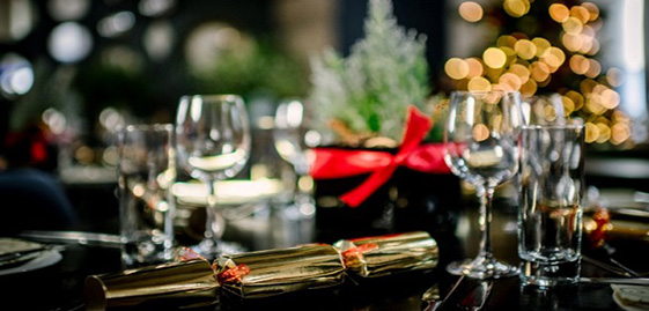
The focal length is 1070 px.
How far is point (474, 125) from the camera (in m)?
1.128
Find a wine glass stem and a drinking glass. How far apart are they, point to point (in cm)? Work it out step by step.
Wine glass stem: pixel (486, 221), depth ≈ 112.9 cm
Drinking glass: pixel (484, 163), depth ≈ 113.2 cm
Difference in the image plane ≈ 6.1 cm
Depth difference = 113.2 - 112.9 = 0.3 cm
Distance = √(difference in the image plane² + depth difference²) = √(6.1² + 0.3²) = 6.1 cm
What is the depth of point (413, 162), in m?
1.356
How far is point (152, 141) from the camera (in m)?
1.249
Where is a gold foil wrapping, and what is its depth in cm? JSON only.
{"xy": [263, 273], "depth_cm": 96.9}
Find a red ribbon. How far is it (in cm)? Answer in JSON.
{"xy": [381, 160], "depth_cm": 136.6}
